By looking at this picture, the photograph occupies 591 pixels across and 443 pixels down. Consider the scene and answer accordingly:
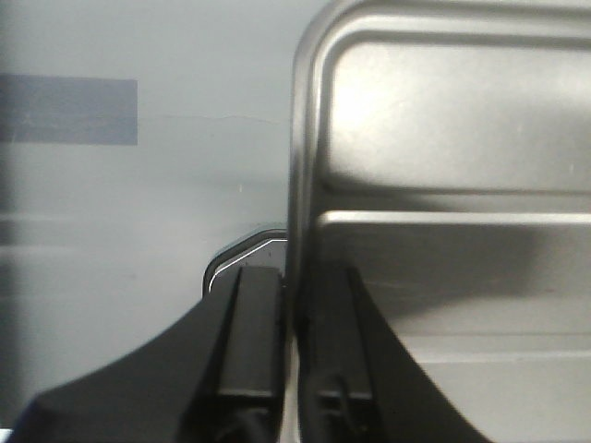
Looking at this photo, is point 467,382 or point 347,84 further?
point 467,382

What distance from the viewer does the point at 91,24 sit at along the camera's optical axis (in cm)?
89.4

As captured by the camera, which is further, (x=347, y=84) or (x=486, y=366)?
(x=486, y=366)

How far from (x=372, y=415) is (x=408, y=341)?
0.08 metres

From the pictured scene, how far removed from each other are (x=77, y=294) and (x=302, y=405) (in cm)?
95.8

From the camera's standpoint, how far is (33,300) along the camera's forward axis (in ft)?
3.05

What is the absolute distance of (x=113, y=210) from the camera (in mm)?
921

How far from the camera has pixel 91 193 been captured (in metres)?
0.92

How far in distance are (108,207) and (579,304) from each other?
894mm

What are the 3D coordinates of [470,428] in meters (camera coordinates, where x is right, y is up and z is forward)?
(0.024, -0.030, 0.060)

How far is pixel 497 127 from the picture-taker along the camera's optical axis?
0.417 ft

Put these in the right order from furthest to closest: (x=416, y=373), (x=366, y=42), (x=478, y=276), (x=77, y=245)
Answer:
(x=77, y=245) > (x=478, y=276) > (x=366, y=42) > (x=416, y=373)

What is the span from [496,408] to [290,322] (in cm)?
9.4

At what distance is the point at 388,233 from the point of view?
0.433ft

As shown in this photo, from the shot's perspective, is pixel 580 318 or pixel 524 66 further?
pixel 580 318

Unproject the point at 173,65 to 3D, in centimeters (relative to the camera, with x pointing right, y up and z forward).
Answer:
(-21.9, 26.8, 90.1)

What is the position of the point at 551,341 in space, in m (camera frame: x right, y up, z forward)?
(0.085, -0.045, 0.147)

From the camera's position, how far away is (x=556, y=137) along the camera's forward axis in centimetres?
13.0

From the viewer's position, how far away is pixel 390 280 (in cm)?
13.7

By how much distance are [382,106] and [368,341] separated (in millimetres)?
62

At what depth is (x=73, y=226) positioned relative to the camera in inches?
36.25

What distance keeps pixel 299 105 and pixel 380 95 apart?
2.1cm

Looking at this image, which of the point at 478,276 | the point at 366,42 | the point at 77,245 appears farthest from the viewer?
the point at 77,245
